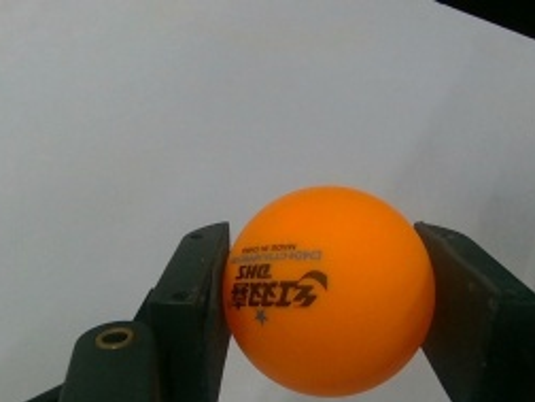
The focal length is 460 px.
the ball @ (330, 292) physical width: 4 centimeters.
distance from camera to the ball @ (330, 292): 8 centimeters.
